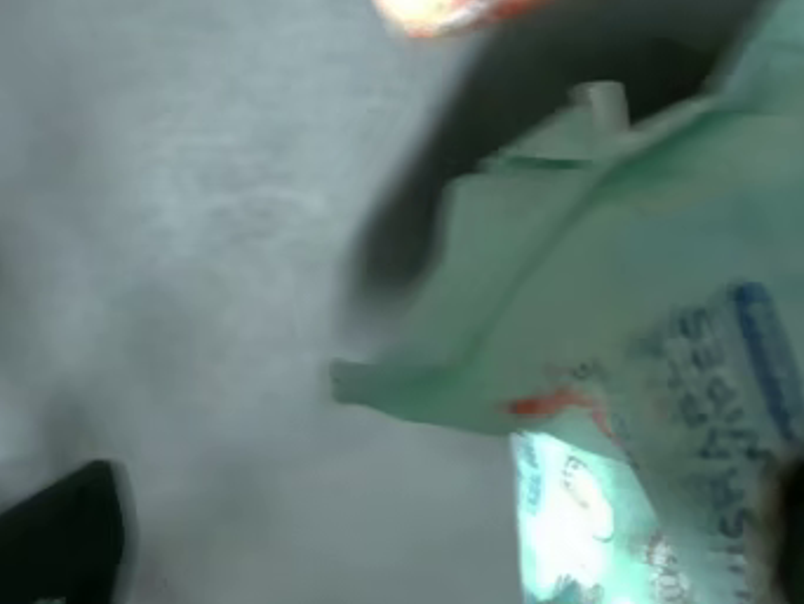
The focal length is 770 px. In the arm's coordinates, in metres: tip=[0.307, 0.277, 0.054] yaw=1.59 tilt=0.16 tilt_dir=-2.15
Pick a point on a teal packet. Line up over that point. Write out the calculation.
Teal packet: pixel (654, 320)
Where the gripper would land: (470, 364)
Gap right in the image ≈ 0.025 m
Gap up in the image ≈ 0.027 m
Image right, in the arm's axes = (cos(yaw), sin(yaw)) = (cos(1.59), sin(1.59)) = (-0.019, 1.000)
Image up, in the arm's axes = (-sin(yaw), cos(yaw)) = (-1.000, -0.019)
Move = gap right × image right + gap up × image up = 0.025 × (-0.019, 1.000) + 0.027 × (-1.000, -0.019) = (-0.027, 0.024) m
Target = tip + move = (0.307, 0.277) + (-0.027, 0.024) = (0.280, 0.301) m
Distance to move = √((-0.027)² + 0.024²) = 0.036 m
Lined up already (within 0.02 m)? 0.036 ≥ 0.02, so no
